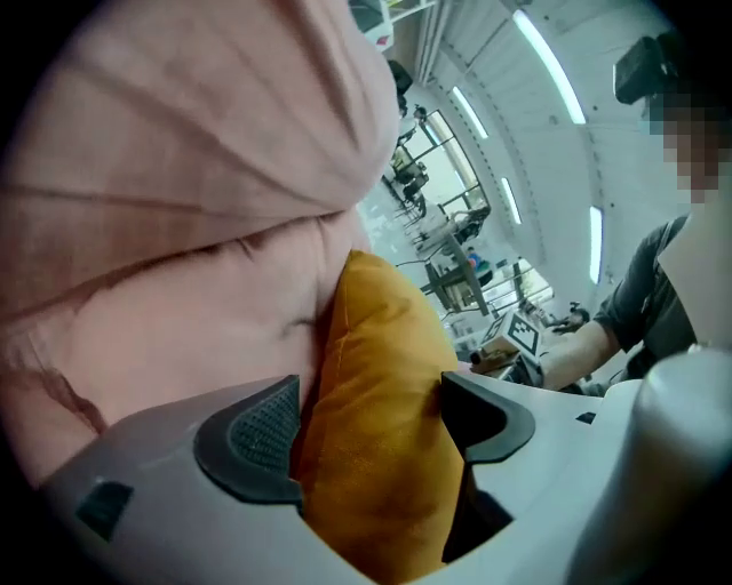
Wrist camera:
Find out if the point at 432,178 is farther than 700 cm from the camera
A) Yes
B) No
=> B
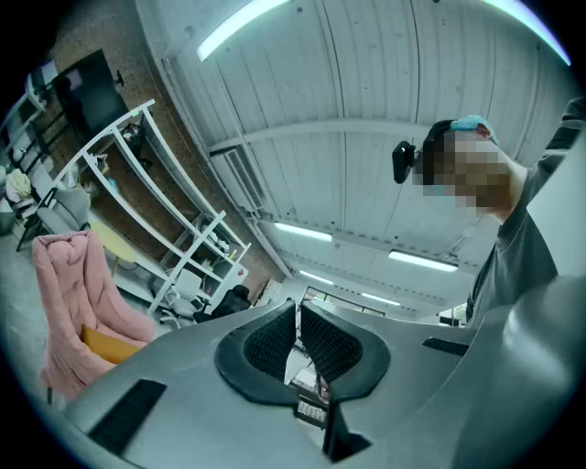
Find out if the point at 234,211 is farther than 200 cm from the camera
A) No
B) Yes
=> B
